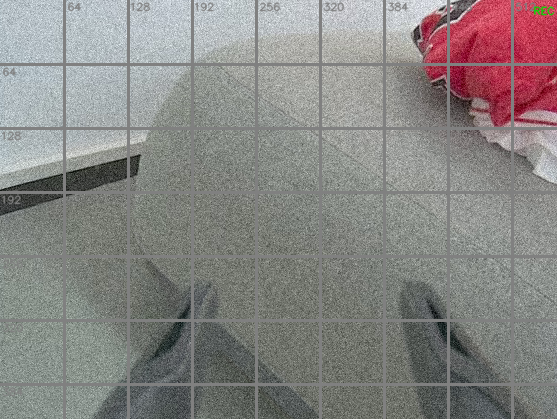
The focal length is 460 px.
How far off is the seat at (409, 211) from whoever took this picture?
approximately 340 mm
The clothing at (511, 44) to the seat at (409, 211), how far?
approximately 148 mm
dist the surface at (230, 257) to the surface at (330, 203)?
approximately 114 mm
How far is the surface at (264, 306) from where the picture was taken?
approximately 408 mm
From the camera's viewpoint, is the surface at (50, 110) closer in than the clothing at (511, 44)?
no
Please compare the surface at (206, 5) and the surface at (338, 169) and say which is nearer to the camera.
the surface at (338, 169)
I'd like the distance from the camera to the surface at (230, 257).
approximately 418 mm
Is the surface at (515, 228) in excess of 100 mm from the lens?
yes
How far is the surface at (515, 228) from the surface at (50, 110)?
approximately 555 mm
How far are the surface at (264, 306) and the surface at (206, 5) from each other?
approximately 492 mm
